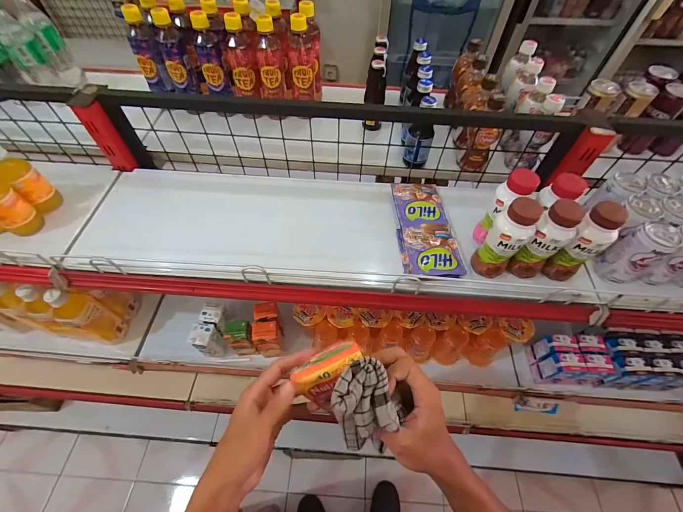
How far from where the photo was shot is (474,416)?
969 mm

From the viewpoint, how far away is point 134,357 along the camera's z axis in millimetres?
713

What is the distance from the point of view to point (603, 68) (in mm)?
1482

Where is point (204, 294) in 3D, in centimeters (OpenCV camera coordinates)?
(-23.8, 6.7, 54.4)

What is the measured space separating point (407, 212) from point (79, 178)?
0.655 metres

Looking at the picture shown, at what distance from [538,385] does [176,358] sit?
2.756ft

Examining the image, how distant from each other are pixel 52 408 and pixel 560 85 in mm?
2701

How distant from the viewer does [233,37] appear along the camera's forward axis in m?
0.628

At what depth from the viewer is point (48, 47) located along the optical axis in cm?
70.6

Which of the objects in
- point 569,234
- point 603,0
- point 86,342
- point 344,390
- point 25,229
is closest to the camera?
point 344,390

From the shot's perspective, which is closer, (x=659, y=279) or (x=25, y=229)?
(x=659, y=279)

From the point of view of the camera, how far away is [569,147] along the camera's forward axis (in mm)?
552

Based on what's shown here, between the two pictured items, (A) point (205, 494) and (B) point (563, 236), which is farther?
(B) point (563, 236)

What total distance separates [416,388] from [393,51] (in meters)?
1.600

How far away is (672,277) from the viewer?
475mm

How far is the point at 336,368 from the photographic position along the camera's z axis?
31.3 centimetres

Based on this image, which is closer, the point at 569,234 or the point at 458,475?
the point at 458,475

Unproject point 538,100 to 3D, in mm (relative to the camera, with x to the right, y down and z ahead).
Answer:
(378, -300, 600)

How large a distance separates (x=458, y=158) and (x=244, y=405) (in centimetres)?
59.8

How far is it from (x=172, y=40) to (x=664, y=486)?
6.884 ft

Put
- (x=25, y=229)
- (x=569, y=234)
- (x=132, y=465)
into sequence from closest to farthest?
(x=569, y=234), (x=25, y=229), (x=132, y=465)

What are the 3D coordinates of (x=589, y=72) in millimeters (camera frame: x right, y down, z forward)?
(1204, -892, 1519)

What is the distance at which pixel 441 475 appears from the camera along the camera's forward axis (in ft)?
1.059
